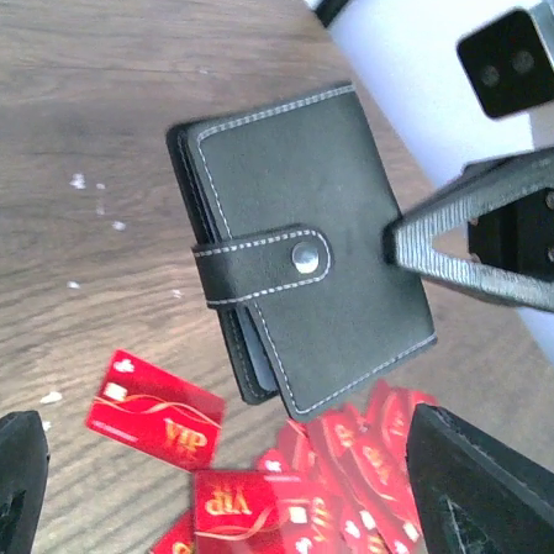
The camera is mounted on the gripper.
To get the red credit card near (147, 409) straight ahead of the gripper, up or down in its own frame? down
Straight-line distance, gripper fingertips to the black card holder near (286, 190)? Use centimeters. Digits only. 9.5
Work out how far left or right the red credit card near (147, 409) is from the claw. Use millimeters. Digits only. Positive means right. -49
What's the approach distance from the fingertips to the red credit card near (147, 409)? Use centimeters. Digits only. 16.5
